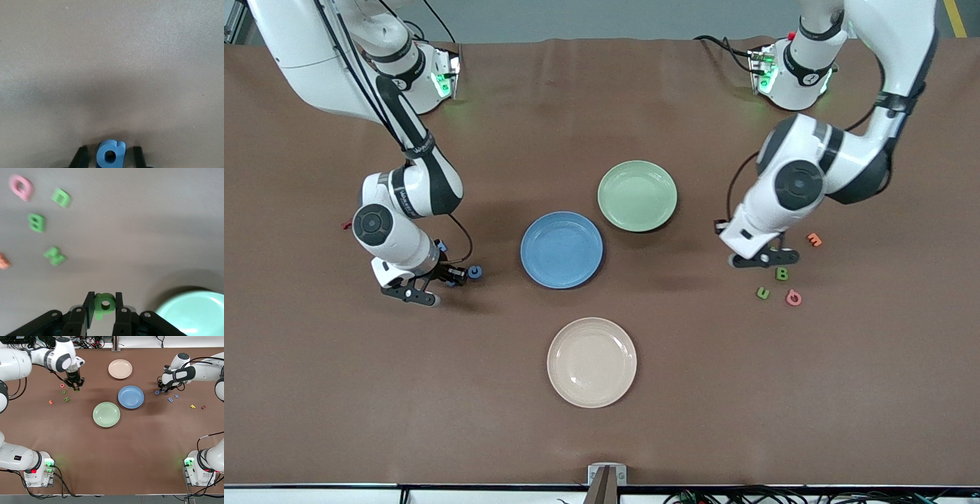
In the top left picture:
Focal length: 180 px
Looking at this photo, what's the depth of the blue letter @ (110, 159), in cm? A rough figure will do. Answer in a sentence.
The camera is separated from the blue letter @ (110, 159) by 15 centimeters.

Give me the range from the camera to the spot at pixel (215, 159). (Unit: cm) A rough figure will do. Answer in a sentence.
Looking through the camera, the spot at pixel (215, 159) is about 15 centimeters away.

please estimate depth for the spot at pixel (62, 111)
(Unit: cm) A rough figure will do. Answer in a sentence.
The spot at pixel (62, 111) lies at roughly 15 centimeters from the camera.

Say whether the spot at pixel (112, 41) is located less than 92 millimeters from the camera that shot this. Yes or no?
no

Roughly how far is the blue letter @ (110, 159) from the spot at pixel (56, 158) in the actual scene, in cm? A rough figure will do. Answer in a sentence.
A straight line from the blue letter @ (110, 159) to the spot at pixel (56, 158) would be 5 centimeters long.

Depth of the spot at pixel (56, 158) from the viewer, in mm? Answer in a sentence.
Relative to the camera, the spot at pixel (56, 158) sits at a depth of 158 millimeters.

